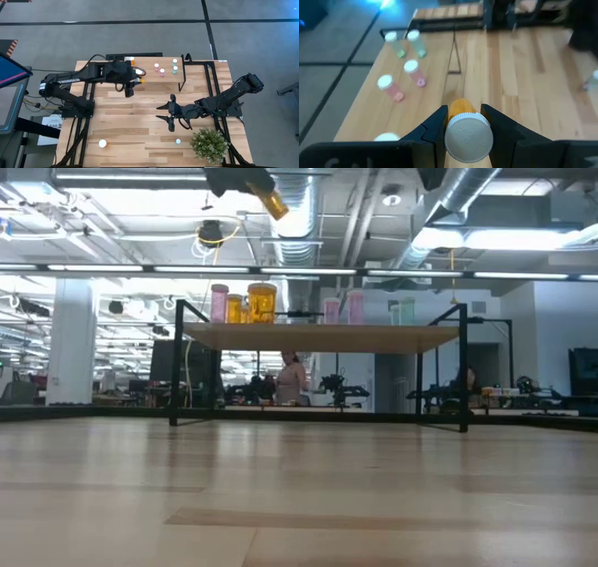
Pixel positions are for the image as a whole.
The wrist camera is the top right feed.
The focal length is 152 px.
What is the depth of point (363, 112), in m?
0.308
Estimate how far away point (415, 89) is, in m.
0.318
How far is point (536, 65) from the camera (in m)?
0.475
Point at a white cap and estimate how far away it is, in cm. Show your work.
Position in the image: (468, 135)
Edges: (445, 137), (492, 137)
Size in pixels = 492 - 445 = 47 px
Physical size ≈ 2.5 cm
Distance = focal length * physical size / size in pixels = 152 * 2.5 / 47 = 8.1 cm
